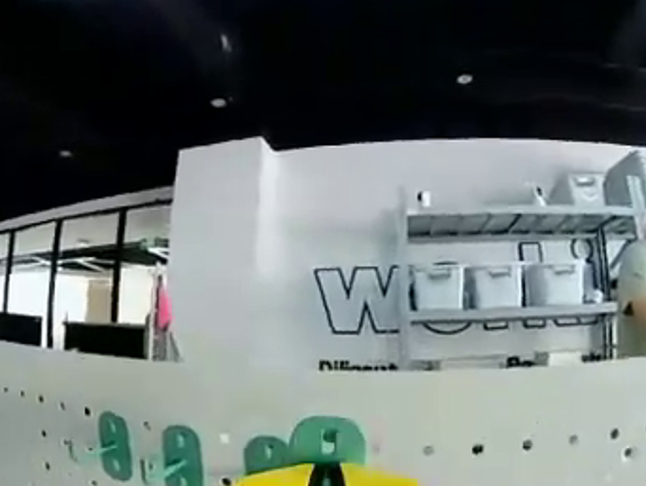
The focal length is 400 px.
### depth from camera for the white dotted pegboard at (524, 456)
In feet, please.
~0.5 ft

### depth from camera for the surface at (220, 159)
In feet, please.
~9.5 ft

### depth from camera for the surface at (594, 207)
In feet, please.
~6.8 ft

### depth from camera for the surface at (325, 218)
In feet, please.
~9.3 ft

